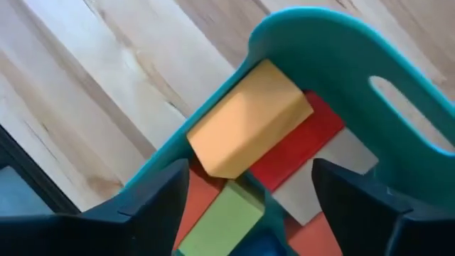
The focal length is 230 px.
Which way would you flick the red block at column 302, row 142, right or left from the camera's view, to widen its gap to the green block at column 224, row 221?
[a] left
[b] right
b
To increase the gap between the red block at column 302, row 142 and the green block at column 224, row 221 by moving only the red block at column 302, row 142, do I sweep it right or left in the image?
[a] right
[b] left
a
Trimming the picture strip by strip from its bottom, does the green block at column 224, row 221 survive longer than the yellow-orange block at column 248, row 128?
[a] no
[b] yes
a
